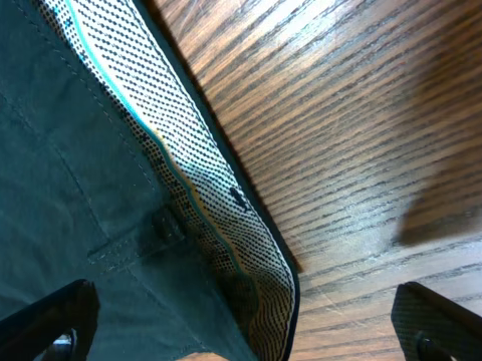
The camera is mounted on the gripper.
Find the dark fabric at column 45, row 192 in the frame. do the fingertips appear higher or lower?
Lower
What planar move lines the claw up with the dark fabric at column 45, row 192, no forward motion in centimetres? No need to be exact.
9 cm to the left, then 1 cm up
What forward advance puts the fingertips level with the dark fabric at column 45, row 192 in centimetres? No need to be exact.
Around 6 cm
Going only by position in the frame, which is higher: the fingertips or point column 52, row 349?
The fingertips
